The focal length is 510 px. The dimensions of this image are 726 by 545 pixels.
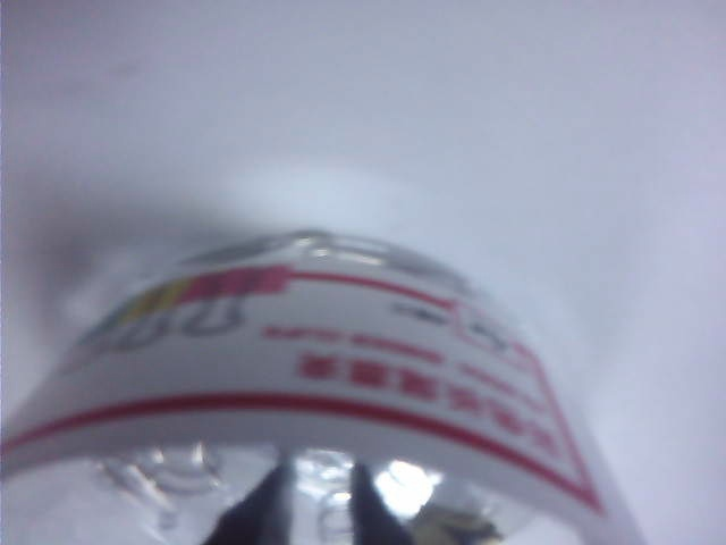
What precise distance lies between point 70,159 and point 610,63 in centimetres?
7.6

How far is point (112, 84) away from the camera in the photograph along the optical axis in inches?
2.74

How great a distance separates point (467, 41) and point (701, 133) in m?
0.036

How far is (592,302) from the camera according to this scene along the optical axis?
85 millimetres

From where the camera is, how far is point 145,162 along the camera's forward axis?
0.245ft

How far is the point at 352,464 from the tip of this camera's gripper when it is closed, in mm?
9

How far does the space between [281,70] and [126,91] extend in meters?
0.021

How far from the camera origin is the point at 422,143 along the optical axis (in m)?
0.073

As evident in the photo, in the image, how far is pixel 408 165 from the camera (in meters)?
0.074

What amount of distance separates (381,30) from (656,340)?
0.067 m

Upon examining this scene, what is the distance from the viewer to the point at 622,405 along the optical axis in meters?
0.095

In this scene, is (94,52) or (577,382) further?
(577,382)

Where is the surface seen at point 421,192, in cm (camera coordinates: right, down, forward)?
(0.7, -1.2, 7.6)

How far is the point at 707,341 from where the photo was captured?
0.290ft

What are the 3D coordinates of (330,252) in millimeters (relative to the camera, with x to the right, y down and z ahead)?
(-6, -3, 79)

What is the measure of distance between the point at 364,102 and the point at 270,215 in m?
0.022

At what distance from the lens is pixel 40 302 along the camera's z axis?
86mm

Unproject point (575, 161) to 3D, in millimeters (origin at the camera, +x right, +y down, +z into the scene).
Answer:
(29, -16, 74)

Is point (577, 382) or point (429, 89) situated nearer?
point (429, 89)

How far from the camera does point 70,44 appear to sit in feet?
0.221

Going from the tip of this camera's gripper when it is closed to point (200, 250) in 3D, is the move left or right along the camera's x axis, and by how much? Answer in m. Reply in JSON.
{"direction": "left", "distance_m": 0.018}

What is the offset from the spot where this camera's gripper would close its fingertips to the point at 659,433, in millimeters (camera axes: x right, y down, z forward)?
(64, -8, 3)
